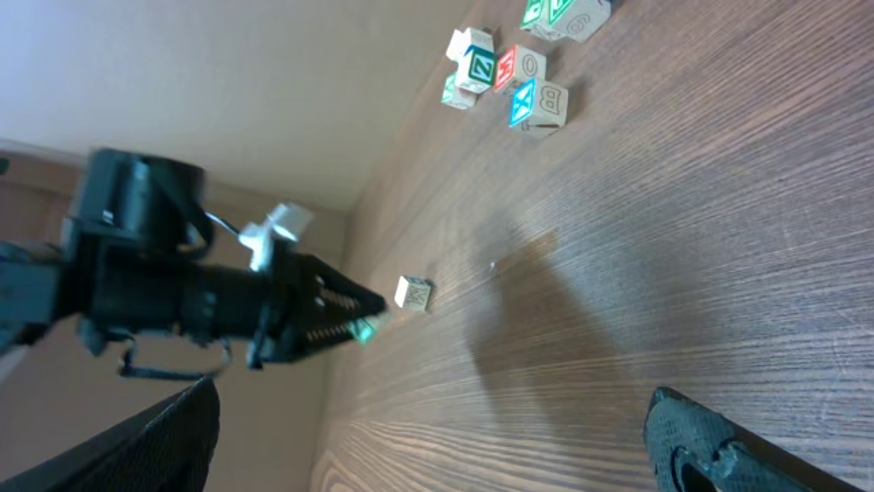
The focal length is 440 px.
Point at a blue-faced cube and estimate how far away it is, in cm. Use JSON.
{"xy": [538, 107], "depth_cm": 31.4}
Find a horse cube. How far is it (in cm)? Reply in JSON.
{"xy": [523, 62], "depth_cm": 35.5}
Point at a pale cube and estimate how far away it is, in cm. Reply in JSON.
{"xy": [414, 287], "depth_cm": 49.1}
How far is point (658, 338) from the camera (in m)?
0.213
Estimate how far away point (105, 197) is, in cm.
29.6
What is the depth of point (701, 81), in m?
0.220
